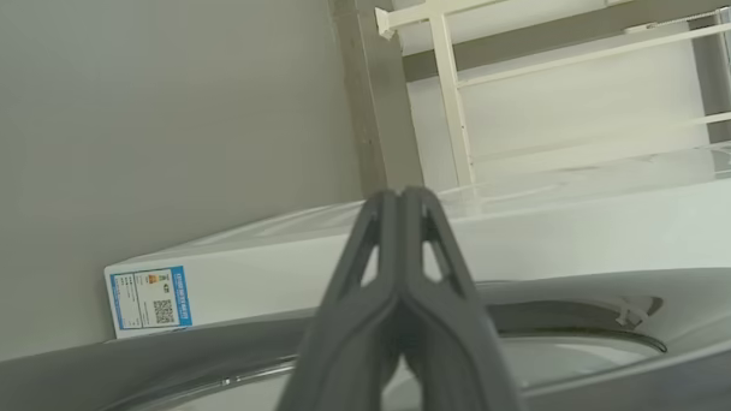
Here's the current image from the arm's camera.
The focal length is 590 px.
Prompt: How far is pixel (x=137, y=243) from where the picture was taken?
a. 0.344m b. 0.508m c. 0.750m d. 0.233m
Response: c

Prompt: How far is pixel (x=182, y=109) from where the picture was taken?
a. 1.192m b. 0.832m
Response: b

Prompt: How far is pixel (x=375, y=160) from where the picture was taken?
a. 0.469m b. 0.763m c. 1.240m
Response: c

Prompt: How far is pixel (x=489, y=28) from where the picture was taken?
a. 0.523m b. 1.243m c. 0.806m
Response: b

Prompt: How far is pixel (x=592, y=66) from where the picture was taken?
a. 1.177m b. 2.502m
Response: a

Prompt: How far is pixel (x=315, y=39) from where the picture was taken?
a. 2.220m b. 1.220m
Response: b

